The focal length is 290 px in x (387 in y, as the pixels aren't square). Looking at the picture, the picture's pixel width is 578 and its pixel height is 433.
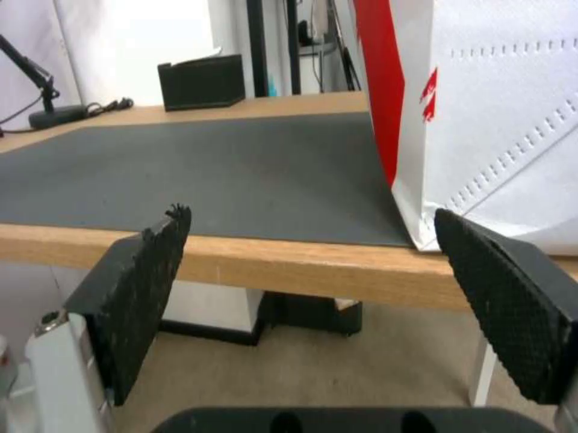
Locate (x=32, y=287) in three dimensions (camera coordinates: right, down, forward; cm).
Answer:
(-94.3, 20.1, 105.7)

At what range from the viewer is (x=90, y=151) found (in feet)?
1.79

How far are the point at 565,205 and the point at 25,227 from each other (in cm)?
49.4

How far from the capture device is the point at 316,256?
0.24 m

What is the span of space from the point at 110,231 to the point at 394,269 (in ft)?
0.91

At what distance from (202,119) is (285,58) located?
0.99 meters

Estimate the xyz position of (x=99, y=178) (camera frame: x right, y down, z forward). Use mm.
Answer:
(-278, -40, 423)

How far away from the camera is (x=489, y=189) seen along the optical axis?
195 mm

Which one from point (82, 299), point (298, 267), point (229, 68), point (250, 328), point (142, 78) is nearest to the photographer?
point (82, 299)

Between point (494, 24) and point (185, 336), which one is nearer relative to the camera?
point (494, 24)

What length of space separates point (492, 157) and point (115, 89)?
1.14 metres

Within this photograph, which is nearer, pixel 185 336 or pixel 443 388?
pixel 443 388

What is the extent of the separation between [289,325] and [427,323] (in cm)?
57.6

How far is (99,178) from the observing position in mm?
418

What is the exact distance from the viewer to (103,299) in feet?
0.26

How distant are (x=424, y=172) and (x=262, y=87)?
35.56 inches

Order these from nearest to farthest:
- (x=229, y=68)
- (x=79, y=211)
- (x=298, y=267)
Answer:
(x=298, y=267) < (x=79, y=211) < (x=229, y=68)

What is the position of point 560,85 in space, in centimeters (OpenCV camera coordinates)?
(15.7, -5.7, 17.0)

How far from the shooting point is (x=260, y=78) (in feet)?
3.35

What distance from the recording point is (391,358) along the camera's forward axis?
43.71 inches

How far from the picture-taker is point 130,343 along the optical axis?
0.09 m

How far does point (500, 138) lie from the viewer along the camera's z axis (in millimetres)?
185

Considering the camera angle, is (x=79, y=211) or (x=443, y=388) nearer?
(x=79, y=211)
